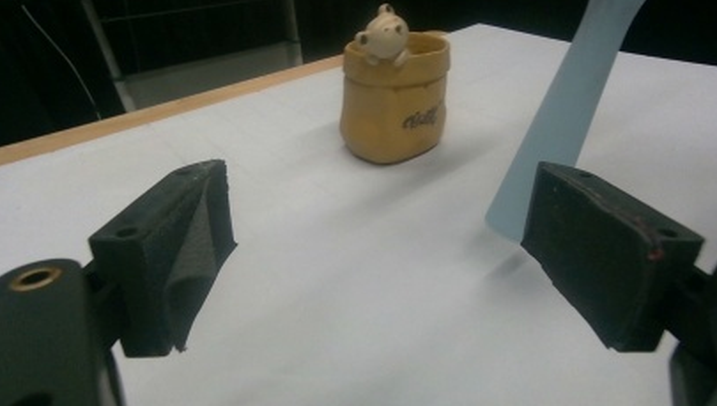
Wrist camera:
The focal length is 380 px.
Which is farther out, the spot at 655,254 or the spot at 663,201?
spot at 663,201
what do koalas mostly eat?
koalas mostly eat eucalyptus leaves.
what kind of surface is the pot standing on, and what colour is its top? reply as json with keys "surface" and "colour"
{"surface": "table", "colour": "white"}
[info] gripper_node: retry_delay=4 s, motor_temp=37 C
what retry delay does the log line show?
the log line shows a retry delay of 4 s.
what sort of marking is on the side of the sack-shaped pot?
dark cursive-style writing
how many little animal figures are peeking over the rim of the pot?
just one
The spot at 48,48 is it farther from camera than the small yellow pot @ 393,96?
Yep.
